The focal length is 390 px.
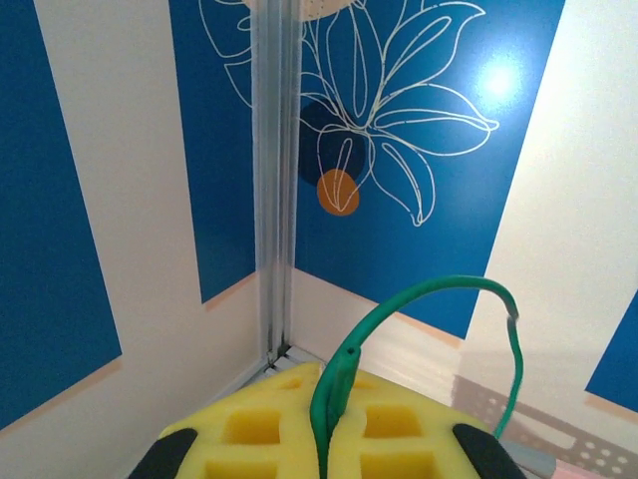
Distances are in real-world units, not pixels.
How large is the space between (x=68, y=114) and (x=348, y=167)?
27.9 cm

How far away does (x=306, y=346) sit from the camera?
62.4cm

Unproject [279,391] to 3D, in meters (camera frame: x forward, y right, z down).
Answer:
(0.077, -0.008, 0.030)

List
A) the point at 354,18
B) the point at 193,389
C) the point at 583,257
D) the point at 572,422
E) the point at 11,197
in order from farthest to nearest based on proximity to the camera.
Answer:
the point at 193,389 → the point at 572,422 → the point at 354,18 → the point at 583,257 → the point at 11,197

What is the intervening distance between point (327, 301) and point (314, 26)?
1.143 feet

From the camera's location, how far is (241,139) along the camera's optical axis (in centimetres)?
44.7

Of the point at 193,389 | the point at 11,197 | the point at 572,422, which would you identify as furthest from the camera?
the point at 193,389

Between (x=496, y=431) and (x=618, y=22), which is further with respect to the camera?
(x=496, y=431)

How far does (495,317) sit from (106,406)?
425 mm

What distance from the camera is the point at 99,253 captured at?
345 millimetres

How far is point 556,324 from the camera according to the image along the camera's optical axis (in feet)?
1.280

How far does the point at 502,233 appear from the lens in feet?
1.270

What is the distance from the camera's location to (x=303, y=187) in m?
0.507

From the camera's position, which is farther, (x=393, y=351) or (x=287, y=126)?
(x=393, y=351)

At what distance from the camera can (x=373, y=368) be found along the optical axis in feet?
1.829

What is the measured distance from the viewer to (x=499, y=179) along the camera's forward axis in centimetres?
37.0

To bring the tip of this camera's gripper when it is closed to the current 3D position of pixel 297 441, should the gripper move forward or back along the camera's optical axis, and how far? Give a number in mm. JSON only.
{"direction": "back", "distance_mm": 32}

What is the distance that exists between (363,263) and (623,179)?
0.910 feet

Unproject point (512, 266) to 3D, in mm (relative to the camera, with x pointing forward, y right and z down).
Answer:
(394, 195, 28)

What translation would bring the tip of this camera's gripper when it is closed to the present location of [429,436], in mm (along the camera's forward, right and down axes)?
(-31, 16, -3)

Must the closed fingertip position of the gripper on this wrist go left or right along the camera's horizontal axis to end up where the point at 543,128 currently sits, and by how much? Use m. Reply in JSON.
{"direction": "right", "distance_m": 0.192}

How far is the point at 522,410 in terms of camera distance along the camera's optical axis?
44.6 centimetres

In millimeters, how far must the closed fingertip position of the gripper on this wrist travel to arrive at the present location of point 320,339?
519

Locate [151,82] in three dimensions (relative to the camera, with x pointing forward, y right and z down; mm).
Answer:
(334, -145, -134)

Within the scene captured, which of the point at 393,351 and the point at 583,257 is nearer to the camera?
the point at 583,257

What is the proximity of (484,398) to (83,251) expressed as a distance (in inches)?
18.17

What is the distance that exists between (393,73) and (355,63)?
44 mm
